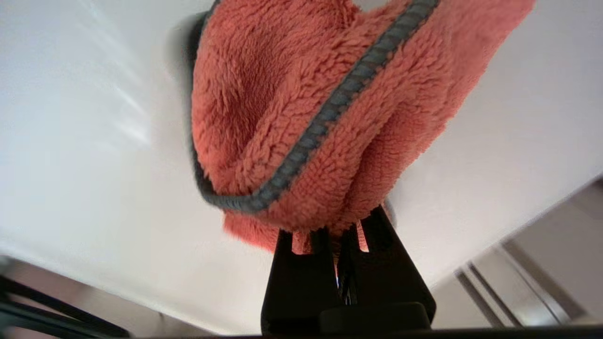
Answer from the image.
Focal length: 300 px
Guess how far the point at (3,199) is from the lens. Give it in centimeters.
It's roughly 17.4 cm from the lens.
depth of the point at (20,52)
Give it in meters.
Maybe 0.131 m.
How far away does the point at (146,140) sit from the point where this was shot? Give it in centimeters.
Maybe 16.2 cm.
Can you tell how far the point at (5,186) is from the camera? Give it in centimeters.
I'd estimate 16.9 cm.
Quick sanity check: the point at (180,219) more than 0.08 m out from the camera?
Yes.
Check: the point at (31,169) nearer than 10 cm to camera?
No.
